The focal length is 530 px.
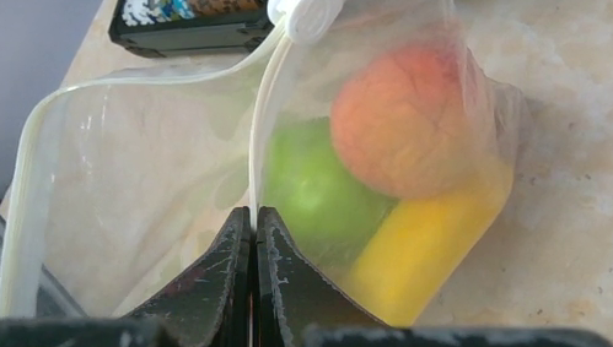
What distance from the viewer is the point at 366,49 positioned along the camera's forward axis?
0.192 metres

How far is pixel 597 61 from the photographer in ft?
1.036

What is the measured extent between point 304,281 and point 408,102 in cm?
12.2

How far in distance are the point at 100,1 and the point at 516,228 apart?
0.600 m

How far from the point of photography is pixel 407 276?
22.4cm

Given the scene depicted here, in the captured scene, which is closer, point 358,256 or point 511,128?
point 358,256

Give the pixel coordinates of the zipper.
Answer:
(23, 184)

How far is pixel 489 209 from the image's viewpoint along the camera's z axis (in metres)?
0.244

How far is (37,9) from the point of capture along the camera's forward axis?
2.061 feet

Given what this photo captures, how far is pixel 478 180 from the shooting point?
230 mm

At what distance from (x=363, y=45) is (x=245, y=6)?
0.798ft

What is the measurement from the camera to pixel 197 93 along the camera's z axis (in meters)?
0.185

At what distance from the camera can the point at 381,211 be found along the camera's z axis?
8.74 inches

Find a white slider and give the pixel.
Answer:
[305, 6]

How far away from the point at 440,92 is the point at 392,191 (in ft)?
0.143

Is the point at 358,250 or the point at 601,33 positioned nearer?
the point at 358,250

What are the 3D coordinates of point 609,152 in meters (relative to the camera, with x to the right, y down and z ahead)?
(0.166, -0.012, 0.301)

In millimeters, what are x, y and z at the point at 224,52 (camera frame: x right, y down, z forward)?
(-74, -109, 468)

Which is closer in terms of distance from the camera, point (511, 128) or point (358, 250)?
point (358, 250)
